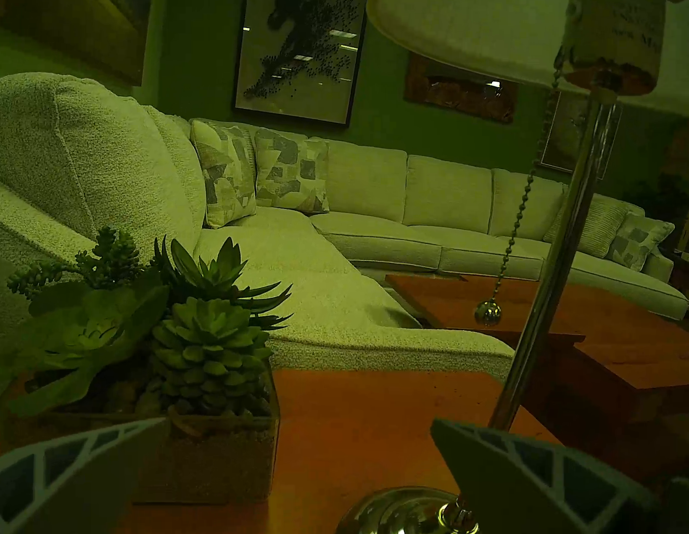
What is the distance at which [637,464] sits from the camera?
1.216 m

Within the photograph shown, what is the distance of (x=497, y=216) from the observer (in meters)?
2.827

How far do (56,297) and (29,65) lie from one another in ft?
2.709

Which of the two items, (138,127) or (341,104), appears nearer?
(138,127)

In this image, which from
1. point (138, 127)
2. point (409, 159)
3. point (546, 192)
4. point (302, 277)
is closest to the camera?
point (138, 127)

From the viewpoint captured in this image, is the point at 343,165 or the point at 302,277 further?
the point at 343,165

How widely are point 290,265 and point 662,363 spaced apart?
48.26 inches

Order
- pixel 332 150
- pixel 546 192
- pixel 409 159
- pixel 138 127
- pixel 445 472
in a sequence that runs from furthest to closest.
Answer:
pixel 546 192 > pixel 409 159 > pixel 332 150 > pixel 138 127 > pixel 445 472

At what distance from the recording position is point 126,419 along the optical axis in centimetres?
24.3

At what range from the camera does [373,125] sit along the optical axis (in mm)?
2839

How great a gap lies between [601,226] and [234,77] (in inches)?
102.99

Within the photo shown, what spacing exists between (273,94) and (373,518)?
272.6 centimetres

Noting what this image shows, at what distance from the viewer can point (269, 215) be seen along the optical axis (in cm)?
203.9

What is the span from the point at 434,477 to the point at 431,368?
23.3 centimetres

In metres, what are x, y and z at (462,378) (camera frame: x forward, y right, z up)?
(0.572, 0.169, -0.154)

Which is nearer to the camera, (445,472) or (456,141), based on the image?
(445,472)

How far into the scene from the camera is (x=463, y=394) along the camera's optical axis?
0.528 metres

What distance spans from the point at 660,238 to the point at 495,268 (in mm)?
1253

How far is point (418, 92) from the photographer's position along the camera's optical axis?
2.854 metres

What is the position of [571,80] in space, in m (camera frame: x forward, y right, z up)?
(0.192, 0.108, 0.089)

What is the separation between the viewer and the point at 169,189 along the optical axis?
0.752m

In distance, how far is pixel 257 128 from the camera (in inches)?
92.36

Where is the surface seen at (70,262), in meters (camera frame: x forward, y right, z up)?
(0.429, -0.313, 0.010)
